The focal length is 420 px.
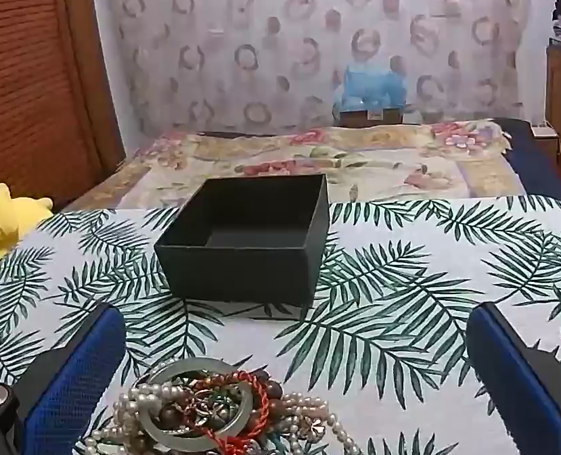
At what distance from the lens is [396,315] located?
30.9 cm

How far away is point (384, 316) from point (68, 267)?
1.129ft

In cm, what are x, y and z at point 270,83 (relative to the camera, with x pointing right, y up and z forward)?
(-5.9, 78.0, 217.4)

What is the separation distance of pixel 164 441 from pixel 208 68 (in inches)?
88.19

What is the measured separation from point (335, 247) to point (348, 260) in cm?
2.6

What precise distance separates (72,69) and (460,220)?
141.1 cm

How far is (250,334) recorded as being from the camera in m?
0.318

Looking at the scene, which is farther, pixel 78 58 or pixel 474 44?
pixel 474 44

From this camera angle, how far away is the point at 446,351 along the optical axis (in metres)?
0.269

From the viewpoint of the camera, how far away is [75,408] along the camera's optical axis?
0.082 m

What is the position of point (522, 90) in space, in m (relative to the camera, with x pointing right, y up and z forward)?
(1.305, 0.719, 1.883)

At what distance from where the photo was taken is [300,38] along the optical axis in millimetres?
2025

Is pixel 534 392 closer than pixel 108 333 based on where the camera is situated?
Yes

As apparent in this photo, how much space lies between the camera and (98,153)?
1.495m

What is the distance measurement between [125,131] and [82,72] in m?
1.175

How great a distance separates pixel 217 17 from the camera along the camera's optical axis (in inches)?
80.06

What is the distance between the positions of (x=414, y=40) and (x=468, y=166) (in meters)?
1.083

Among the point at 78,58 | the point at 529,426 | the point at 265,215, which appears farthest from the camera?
the point at 78,58

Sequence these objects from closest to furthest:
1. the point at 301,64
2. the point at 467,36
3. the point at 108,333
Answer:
the point at 108,333, the point at 467,36, the point at 301,64

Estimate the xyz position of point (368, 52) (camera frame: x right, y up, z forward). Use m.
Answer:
(0.457, 0.910, 2.007)

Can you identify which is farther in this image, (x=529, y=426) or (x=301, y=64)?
(x=301, y=64)

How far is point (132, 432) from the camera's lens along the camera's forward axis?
0.791 ft

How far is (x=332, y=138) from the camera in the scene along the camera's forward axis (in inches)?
58.32
